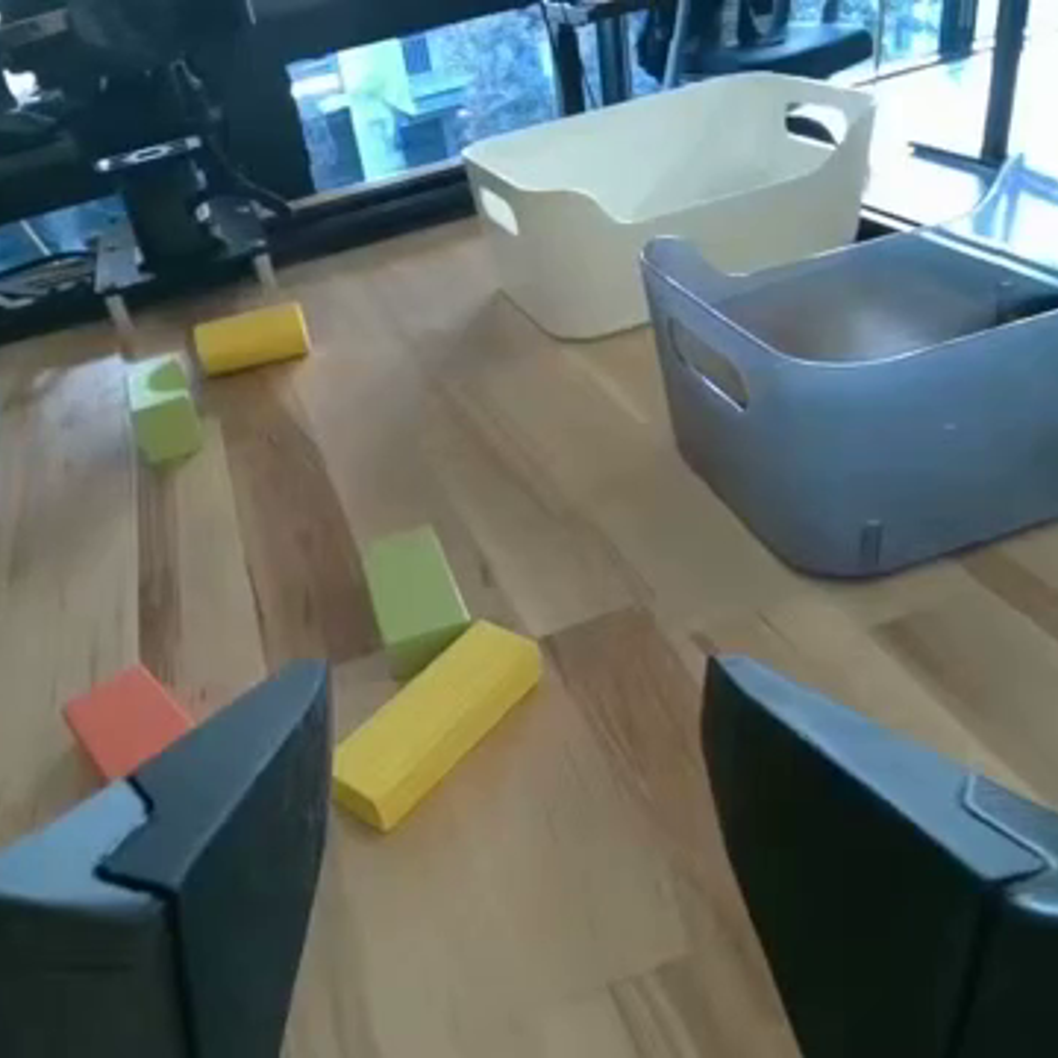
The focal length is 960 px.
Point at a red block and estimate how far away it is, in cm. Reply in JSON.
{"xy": [130, 721], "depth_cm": 29.7}
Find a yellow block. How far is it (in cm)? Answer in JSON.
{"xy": [451, 706], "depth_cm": 28.0}
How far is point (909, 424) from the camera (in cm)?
27.0
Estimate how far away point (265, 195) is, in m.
0.73
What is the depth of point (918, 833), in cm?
6.7
